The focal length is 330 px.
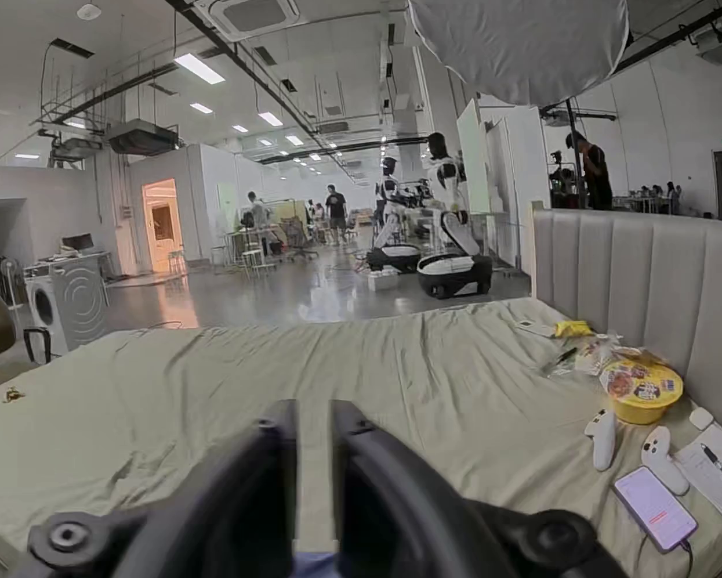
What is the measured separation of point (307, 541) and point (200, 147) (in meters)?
8.039

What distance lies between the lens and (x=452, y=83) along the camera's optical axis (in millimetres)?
5411

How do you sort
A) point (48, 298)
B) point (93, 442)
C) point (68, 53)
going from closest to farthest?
point (93, 442) < point (48, 298) < point (68, 53)

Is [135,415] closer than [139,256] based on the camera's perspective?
Yes

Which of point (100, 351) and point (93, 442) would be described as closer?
point (93, 442)

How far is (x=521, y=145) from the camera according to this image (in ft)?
9.322

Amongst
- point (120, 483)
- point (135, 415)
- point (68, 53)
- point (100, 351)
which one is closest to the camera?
point (120, 483)

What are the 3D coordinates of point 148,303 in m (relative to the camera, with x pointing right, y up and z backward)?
(-3.154, -0.262, -4.214)

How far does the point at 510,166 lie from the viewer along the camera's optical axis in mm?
3327

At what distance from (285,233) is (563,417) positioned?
6.564 metres

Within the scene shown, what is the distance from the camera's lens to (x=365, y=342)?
1.049m

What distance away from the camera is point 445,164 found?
109.81 inches

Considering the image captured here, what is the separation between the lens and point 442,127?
18.379 ft

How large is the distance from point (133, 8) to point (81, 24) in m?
1.134

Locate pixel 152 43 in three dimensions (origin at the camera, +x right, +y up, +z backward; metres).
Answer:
(-4.103, 5.010, -4.457)

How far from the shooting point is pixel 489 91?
115.7 cm

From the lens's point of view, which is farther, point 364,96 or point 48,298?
point 364,96

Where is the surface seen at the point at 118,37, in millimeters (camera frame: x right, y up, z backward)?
(-4587, 4923, -3880)

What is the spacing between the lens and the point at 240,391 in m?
0.775

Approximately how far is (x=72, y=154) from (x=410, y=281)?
7908mm

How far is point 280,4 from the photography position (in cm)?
252.8

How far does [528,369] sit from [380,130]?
317.89 inches

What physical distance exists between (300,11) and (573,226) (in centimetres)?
367.5
